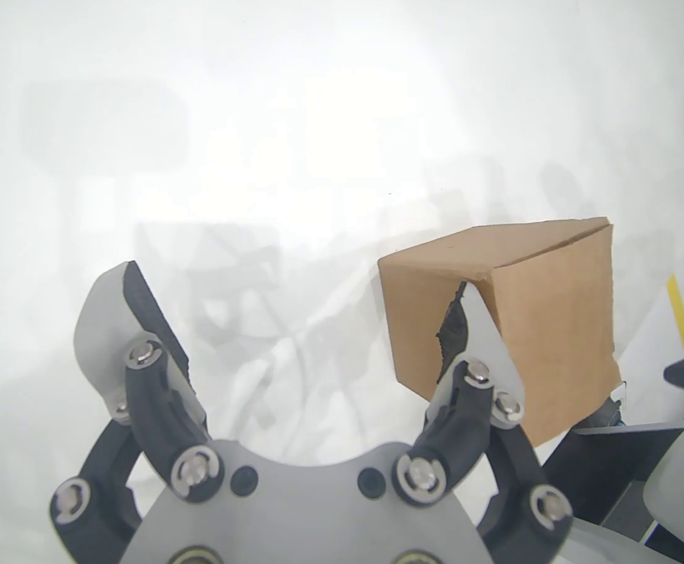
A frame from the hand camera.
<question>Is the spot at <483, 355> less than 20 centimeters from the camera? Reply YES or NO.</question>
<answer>YES</answer>
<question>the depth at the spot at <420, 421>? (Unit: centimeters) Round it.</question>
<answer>About 21 centimeters.</answer>
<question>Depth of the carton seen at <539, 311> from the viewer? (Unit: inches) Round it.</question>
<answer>Close to 4 inches.</answer>
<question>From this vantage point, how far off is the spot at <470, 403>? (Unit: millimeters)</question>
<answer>I'd estimate 76 millimeters.</answer>
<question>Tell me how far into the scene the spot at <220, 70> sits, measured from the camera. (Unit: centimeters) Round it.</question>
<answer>14 centimeters or so.</answer>
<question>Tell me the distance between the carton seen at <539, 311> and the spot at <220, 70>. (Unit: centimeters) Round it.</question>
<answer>Looks like 18 centimeters.</answer>
